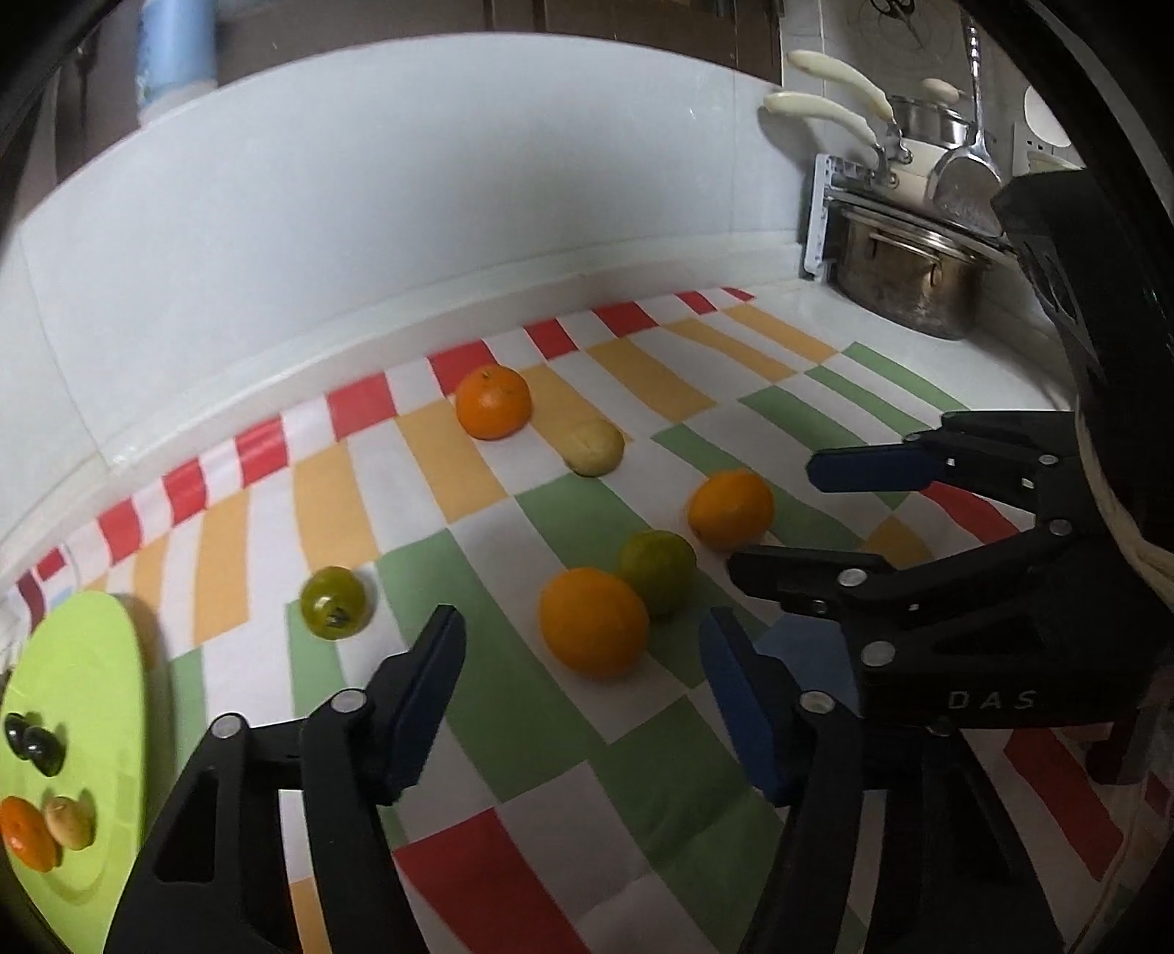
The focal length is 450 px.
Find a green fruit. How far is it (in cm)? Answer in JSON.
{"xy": [658, 561], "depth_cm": 14.7}
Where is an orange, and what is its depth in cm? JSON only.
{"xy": [593, 617], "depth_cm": 12.9}
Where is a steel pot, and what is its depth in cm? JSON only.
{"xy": [915, 276], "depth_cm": 33.1}
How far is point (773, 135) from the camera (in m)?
0.335
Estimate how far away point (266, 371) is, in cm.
23.6
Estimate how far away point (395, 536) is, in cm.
19.1
